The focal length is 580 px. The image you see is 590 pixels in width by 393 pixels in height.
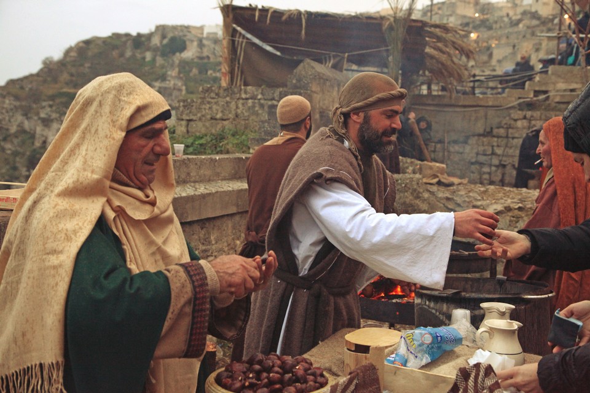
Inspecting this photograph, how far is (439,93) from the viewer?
18953 mm

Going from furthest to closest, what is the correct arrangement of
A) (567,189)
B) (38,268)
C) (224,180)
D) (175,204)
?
1. (224,180)
2. (175,204)
3. (567,189)
4. (38,268)

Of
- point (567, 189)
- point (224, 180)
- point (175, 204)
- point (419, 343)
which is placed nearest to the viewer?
point (419, 343)

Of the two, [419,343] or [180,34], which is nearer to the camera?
[419,343]

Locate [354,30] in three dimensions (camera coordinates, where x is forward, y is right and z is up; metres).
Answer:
(12.83, 1.32, 3.70)

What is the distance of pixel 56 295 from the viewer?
5.97 feet

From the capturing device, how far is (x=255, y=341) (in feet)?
10.5

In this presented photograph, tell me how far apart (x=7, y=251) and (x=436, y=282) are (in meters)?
1.76

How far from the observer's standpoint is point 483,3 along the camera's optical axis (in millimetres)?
49812

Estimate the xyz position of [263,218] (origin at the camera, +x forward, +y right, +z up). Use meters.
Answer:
(5.18, -0.28, -0.20)

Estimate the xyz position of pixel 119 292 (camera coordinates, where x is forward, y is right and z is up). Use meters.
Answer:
(1.84, -0.56, -0.31)

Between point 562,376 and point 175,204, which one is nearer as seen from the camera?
point 562,376

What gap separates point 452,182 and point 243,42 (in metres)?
5.19

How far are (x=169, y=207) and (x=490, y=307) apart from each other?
1501 mm

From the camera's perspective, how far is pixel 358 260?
2842mm

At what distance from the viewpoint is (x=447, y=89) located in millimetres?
15875

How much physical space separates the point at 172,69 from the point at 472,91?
103 ft

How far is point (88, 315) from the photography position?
1.81 metres

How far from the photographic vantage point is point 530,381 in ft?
6.65

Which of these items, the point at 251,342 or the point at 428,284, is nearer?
the point at 428,284

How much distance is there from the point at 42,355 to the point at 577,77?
1723 cm

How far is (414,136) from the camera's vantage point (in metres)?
15.2

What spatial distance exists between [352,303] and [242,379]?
1245 millimetres
